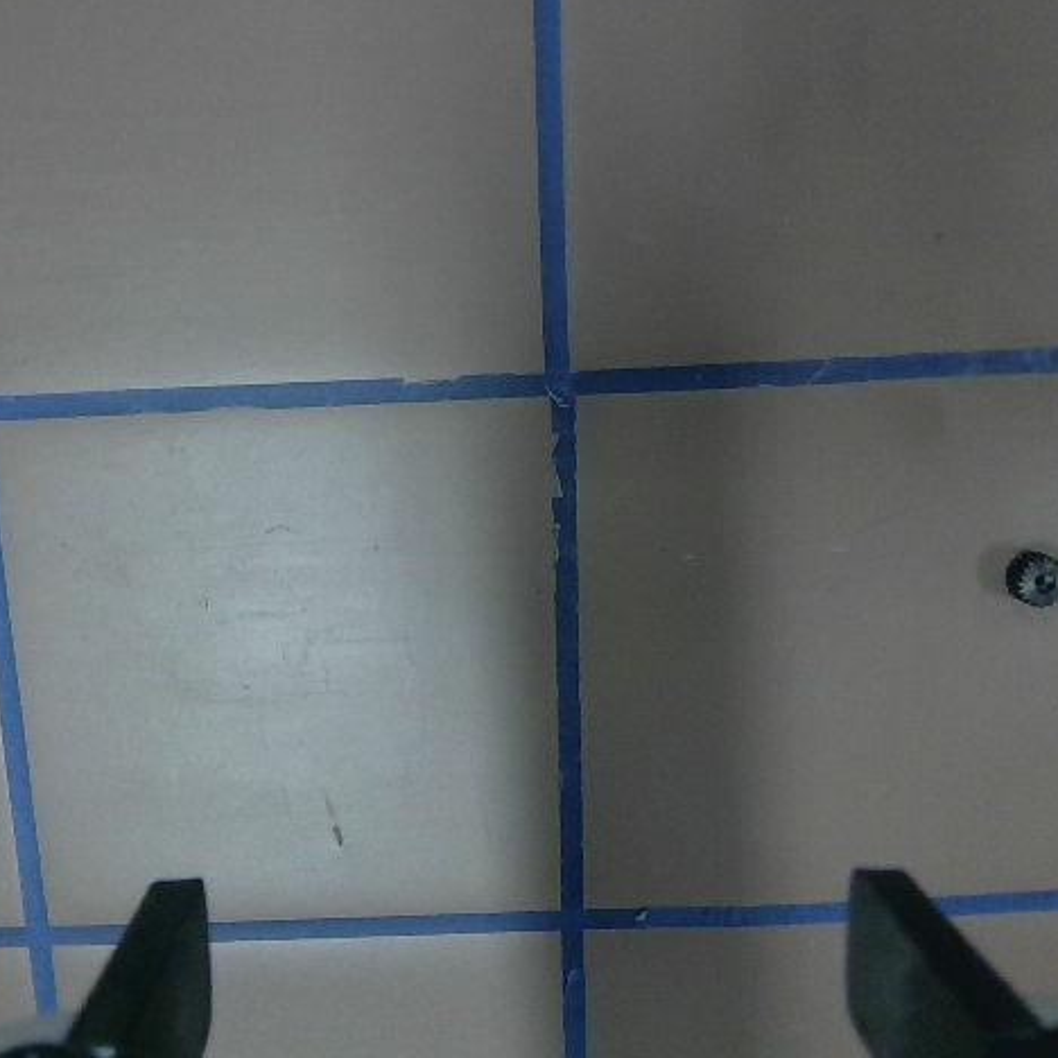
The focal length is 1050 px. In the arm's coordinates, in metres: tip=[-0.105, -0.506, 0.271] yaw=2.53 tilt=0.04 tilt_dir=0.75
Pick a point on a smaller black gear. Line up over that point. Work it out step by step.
Smaller black gear: at (1038, 577)
Spot straight below the gripper: (480, 553)
Gap right in the picture ≈ 0.228 m
Gap up in the picture ≈ -0.013 m
Picture right, in the arm's axes = (cos(yaw), sin(yaw)) = (cos(2.53), sin(2.53)) = (-0.819, 0.574)
Picture up, in the arm's axes = (-sin(yaw), cos(yaw)) = (-0.574, -0.819)
Move = gap right * picture right + gap up * picture up = 0.228 * (-0.819, 0.574) + (-0.013) * (-0.574, -0.819) = (-0.179, 0.142) m
New position = tip + move = (-0.105, -0.506) + (-0.179, 0.142) = (-0.284, -0.364) m
Distance to move = sqrt((-0.179)^2 + 0.142^2) = 0.228 m
Lined up before moving (within 0.02 m)? 0.228 >= 0.02, so no
